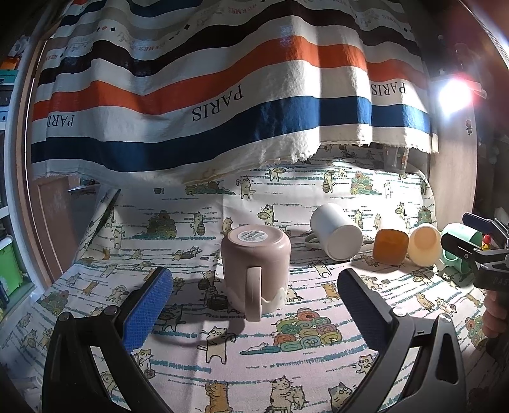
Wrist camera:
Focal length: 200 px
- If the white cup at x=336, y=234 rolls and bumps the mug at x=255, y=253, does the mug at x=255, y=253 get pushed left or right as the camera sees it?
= left
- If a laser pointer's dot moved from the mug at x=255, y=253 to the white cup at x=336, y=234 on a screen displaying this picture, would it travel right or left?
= right
